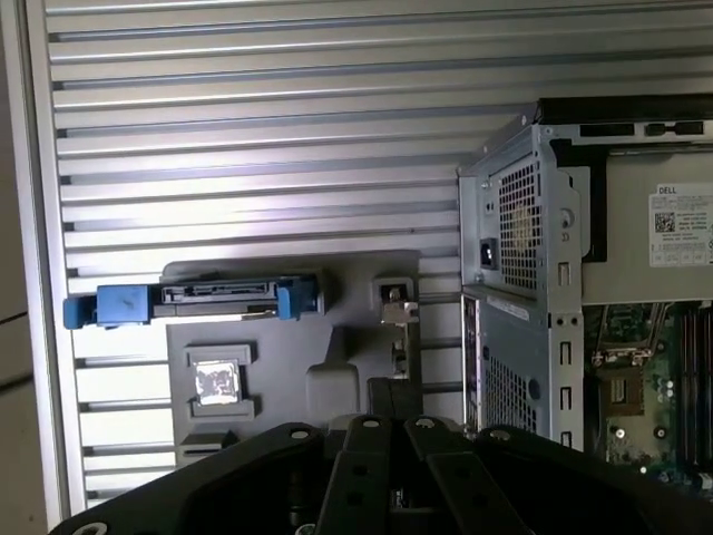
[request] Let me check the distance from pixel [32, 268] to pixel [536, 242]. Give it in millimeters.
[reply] 401 mm.
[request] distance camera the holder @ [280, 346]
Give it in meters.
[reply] 0.373 m.
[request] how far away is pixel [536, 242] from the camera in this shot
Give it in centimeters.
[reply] 23.1 cm.
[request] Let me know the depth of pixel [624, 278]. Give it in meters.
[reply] 0.224 m.
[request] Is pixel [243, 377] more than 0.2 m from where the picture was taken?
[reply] Yes.
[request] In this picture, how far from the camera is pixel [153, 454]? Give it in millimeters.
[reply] 385 mm.
